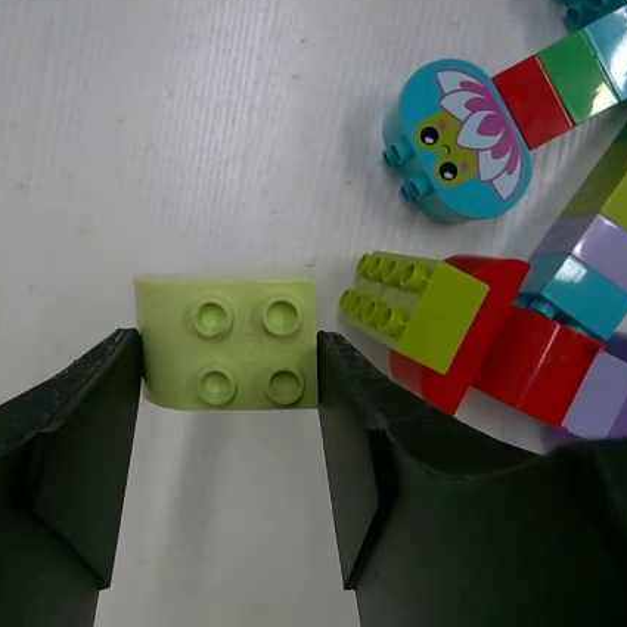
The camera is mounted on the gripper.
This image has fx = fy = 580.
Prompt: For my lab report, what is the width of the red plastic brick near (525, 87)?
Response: 1.9 cm

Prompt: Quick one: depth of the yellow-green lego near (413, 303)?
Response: 18.5 cm

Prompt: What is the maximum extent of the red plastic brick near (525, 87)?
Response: 3.2 cm

